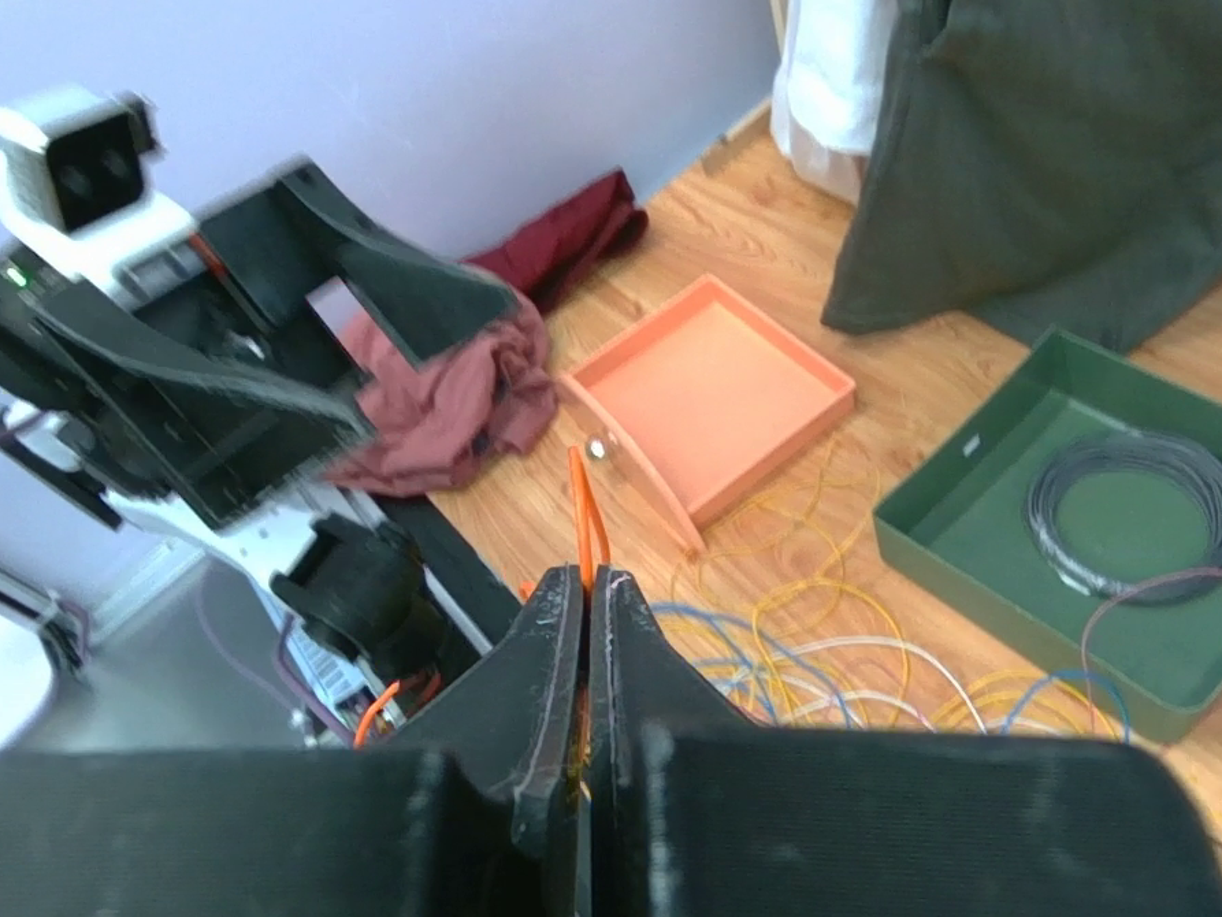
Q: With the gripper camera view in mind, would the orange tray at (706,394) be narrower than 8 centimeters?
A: no
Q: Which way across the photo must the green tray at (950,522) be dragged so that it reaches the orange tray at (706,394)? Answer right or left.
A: left
